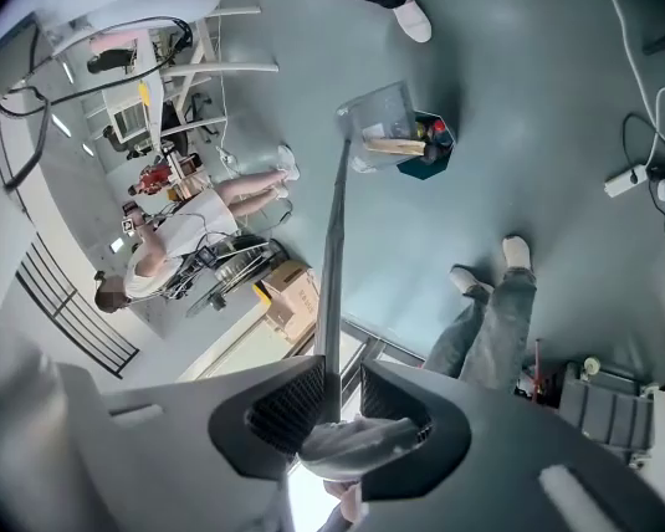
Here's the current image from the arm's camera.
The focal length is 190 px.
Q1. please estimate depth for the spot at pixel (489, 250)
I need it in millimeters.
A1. Roughly 776 millimeters from the viewpoint.

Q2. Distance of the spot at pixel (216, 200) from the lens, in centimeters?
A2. Somewhere near 107.4 centimeters.

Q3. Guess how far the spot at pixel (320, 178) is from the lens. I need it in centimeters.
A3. Somewhere near 127.1 centimeters.

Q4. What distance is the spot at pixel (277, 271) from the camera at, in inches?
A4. Maybe 91.3 inches.

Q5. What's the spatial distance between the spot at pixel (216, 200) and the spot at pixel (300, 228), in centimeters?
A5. Best guess: 87.1 centimeters.

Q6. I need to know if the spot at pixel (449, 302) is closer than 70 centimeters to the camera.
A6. no

